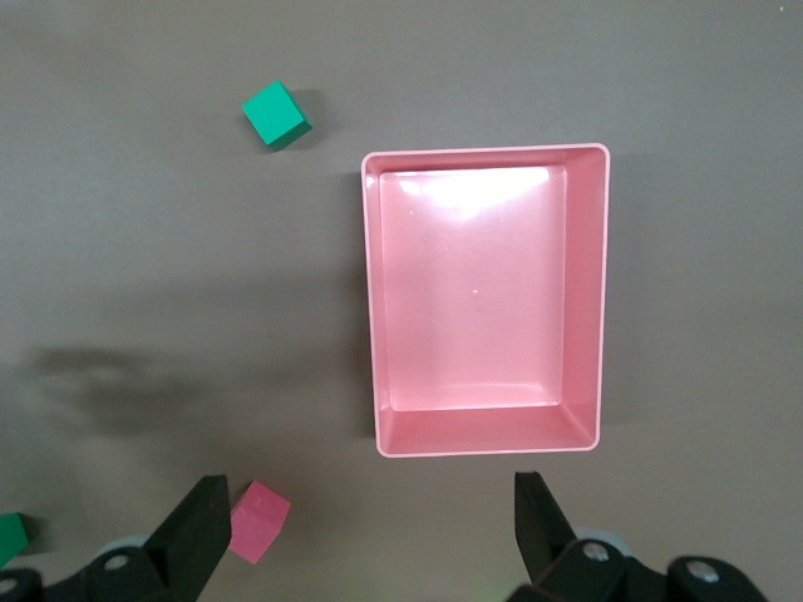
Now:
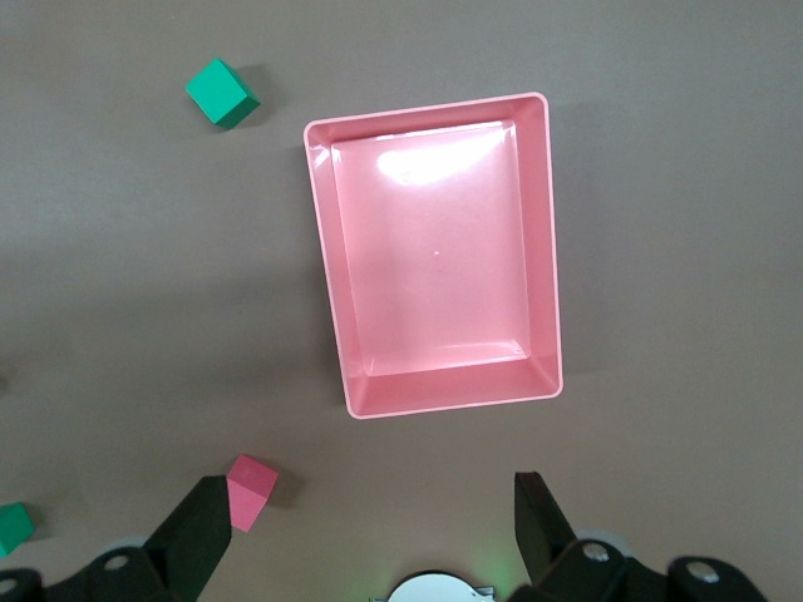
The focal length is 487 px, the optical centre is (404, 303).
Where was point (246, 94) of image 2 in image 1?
[303, 118]
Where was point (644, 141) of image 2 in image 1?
[693, 197]
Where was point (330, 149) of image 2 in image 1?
[379, 179]
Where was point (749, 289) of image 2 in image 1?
[787, 353]
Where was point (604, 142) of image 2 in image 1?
[653, 195]
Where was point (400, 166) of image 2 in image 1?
[447, 201]
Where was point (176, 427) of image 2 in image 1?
[190, 446]
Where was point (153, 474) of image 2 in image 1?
[160, 494]
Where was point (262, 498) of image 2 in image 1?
[274, 530]
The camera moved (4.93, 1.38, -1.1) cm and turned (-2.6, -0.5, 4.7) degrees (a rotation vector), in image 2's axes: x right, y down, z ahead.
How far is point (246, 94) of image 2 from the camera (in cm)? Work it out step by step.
In image 1: (303, 118)
Lens distortion: small
With the camera's turn undone = (303, 118) rotated by (2.6, 0.5, -4.7) degrees = (290, 102)
Disparity in x = 290 - 246 = 44 px
Pixels from centre = 290 - 404 = -114 px
Depth = (focal length * move right - pixels from centre * move ahead) / disparity = (487 * 4.93 - (-114) * (-1.1)) / 44 = (2400.91 - 125.4) / 44 = 2275.51 / 44 = 51.7 cm
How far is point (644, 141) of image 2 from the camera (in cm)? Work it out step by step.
In image 1: (693, 197)
Lens distortion: small
With the camera's turn undone = (693, 197) rotated by (2.6, 0.5, -4.7) degrees = (692, 149)
Disparity in x = 692 - 644 = 48 px
Pixels from centre = 692 - 404 = 288 px
Depth = (focal length * move right - pixels from centre * move ahead) / disparity = (487 * 4.93 - 288 * (-1.1)) / 48 = (2400.91 - (-316.8)) / 48 = 2717.71 / 48 = 56.6 cm
